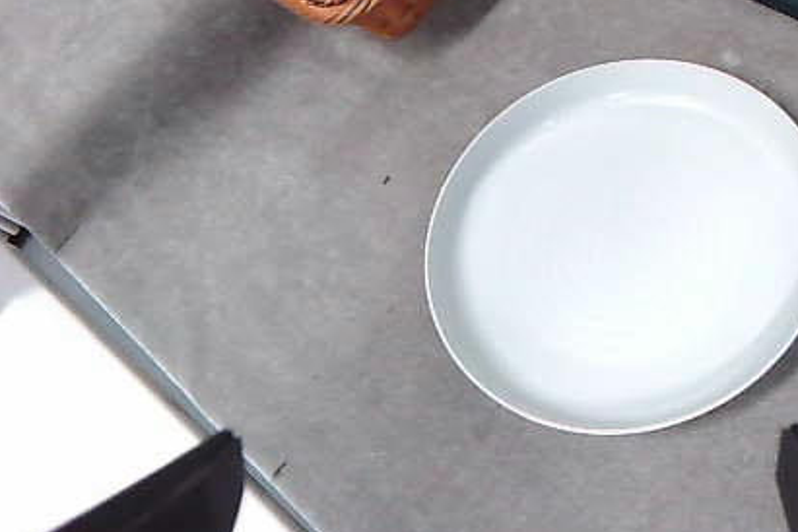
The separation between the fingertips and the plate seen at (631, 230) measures 11.5 inches.
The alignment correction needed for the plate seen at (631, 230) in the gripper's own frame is 2.2 inches right and 2.7 inches down.
